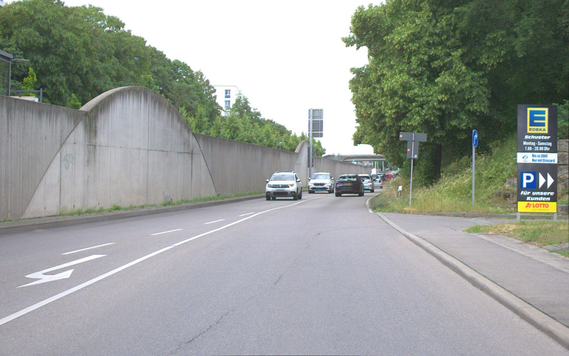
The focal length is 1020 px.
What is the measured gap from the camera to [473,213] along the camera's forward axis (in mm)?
34095

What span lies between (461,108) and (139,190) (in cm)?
1344

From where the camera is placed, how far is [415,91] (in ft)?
136

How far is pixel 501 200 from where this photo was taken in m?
37.3

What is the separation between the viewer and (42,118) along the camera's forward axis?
28279 millimetres

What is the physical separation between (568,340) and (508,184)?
2997cm

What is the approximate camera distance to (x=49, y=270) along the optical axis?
50.0 ft

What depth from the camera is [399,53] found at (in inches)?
1818

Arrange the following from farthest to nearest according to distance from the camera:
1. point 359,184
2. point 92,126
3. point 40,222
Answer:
point 359,184, point 92,126, point 40,222

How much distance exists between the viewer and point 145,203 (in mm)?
38819

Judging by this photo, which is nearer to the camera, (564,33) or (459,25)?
(564,33)

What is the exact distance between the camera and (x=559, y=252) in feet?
56.0

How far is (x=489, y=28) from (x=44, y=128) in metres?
21.0

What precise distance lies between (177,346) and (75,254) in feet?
32.2

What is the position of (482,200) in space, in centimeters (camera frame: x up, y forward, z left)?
(-89, 3473, -683)

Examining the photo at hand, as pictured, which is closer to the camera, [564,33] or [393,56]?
[564,33]

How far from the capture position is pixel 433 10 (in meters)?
43.5

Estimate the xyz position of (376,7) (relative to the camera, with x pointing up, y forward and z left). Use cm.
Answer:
(727, 4462, -411)

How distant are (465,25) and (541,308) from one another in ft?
110

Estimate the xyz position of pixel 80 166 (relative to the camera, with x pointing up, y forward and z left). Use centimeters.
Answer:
(25, 3150, 627)

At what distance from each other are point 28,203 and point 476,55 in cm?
2238

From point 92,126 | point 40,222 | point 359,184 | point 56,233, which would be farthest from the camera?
point 359,184

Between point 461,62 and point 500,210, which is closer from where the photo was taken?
point 500,210
